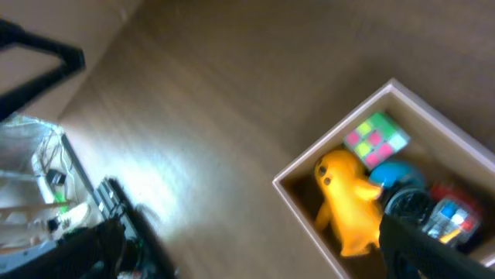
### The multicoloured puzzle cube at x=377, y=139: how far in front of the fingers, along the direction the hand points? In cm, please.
About 22.8 cm.

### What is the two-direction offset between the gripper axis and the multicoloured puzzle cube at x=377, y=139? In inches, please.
Right: 6.8 in, then down: 2.6 in.

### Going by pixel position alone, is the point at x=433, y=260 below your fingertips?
Yes.

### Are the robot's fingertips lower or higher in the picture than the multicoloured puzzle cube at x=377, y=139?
Lower.

